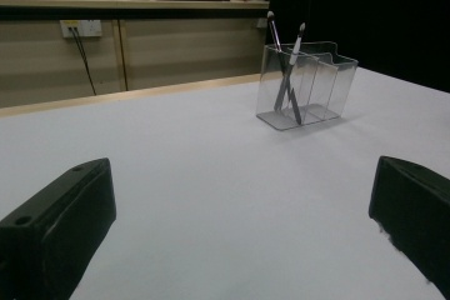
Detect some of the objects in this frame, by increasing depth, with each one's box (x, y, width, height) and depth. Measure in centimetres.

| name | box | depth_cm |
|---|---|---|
| makeup brush | [274, 22, 31, 103] | 33.6 |
| clear plastic pen holder | [256, 42, 102, 88] | 35.6 |
| black cable | [69, 28, 27, 67] | 121.4 |
| white power outlet | [60, 20, 42, 18] | 123.6 |

